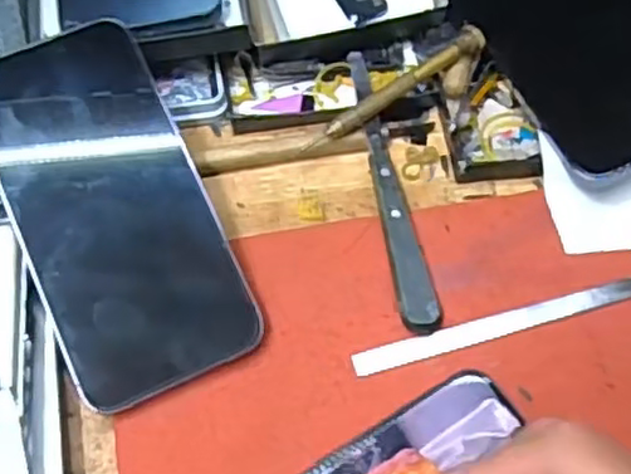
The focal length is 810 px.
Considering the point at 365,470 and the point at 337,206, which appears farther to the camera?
the point at 337,206

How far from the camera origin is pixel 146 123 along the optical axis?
13.40 inches

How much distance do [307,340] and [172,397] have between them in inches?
2.34

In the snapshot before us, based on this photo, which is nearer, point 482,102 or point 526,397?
point 526,397

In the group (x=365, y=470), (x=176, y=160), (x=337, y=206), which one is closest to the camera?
(x=365, y=470)

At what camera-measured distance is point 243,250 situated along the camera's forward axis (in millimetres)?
357

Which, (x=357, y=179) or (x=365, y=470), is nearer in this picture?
(x=365, y=470)

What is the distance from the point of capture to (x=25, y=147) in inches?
13.00

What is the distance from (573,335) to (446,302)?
0.053 metres

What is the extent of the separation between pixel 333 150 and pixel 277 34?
0.224ft

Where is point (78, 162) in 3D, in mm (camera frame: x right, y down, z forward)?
(-99, -31, 330)

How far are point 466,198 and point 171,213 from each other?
0.139m

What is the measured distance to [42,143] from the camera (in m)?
0.332

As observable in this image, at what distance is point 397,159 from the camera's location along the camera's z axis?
388 millimetres

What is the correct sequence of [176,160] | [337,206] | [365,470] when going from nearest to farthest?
1. [365,470]
2. [176,160]
3. [337,206]

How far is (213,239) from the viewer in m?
0.334

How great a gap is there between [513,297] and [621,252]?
5.3 cm

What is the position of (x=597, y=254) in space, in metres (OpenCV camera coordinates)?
(0.123, 0.007, 0.361)

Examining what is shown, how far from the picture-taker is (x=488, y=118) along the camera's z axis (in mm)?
397

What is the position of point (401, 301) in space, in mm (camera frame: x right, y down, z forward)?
(35, 26, 337)

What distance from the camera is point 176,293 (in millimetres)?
329

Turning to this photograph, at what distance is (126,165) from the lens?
33.2 centimetres

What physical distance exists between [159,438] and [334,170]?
0.488 ft
